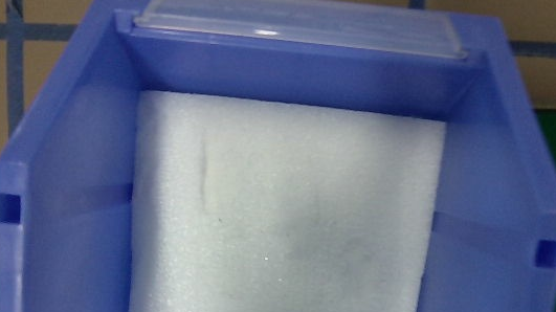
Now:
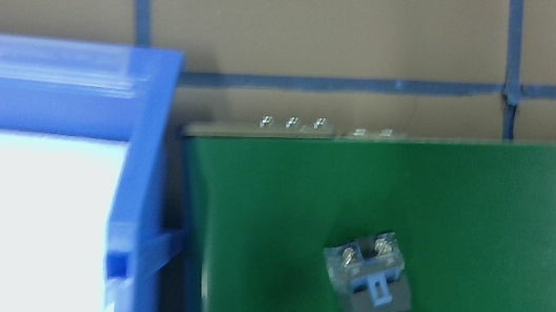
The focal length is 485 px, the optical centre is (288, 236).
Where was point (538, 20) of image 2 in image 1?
out of view
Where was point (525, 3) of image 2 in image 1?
out of view
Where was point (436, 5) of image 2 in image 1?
out of view
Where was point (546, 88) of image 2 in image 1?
out of view
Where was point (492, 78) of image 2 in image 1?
out of view
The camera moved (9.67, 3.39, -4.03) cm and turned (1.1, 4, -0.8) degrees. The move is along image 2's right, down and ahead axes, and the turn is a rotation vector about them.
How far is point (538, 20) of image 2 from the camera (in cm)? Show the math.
Match in image 1: out of view, so can't triangulate
Depth: about 36.2 cm
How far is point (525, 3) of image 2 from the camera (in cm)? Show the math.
Match in image 1: out of view, so can't triangulate
Depth: about 36.1 cm
